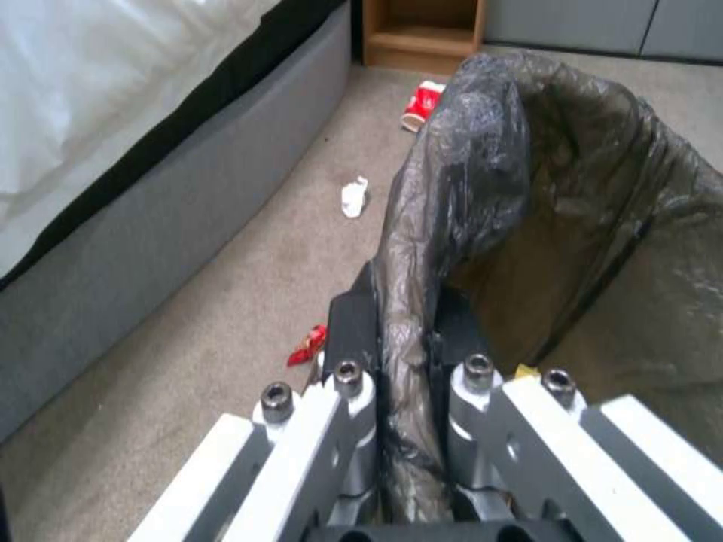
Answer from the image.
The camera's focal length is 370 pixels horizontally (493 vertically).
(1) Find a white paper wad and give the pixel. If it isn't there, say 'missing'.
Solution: (353,196)
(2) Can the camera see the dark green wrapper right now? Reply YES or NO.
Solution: NO
